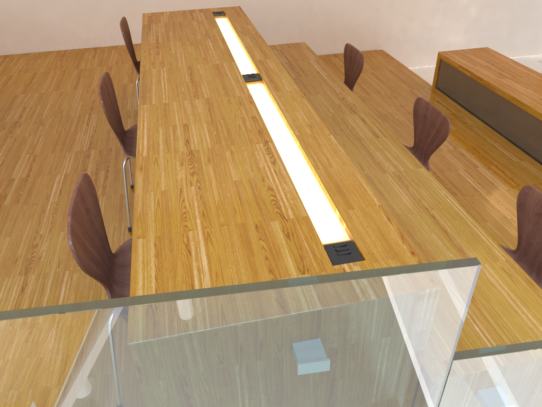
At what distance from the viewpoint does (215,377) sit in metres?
1.07

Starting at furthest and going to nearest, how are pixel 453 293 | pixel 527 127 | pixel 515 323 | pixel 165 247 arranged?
pixel 527 127, pixel 515 323, pixel 165 247, pixel 453 293

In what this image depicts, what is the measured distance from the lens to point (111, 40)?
16.4 ft

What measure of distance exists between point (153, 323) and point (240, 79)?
66.2 inches

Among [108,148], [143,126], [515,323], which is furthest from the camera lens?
[108,148]

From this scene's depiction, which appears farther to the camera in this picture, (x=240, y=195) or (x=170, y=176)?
(x=170, y=176)

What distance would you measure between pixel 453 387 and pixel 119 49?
4717mm

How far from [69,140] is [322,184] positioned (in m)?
2.29

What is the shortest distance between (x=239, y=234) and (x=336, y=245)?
277 mm

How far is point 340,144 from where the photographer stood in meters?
2.44

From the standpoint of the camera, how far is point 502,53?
19.9ft

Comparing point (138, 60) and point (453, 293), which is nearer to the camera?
point (453, 293)

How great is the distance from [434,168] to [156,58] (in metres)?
2.04

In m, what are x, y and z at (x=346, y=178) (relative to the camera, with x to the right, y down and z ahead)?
(0.25, -0.08, 1.58)

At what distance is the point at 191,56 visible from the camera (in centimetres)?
271

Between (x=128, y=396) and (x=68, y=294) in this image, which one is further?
(x=68, y=294)

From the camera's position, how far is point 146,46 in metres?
2.89

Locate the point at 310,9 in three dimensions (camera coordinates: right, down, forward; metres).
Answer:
(0.45, -2.17, 5.25)

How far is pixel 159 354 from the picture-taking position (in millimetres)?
1004

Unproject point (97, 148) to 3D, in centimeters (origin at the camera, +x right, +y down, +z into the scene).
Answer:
(-115, -37, 311)

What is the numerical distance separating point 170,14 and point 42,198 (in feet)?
5.78

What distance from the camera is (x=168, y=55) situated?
2.73 m

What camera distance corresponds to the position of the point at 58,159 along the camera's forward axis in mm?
2996
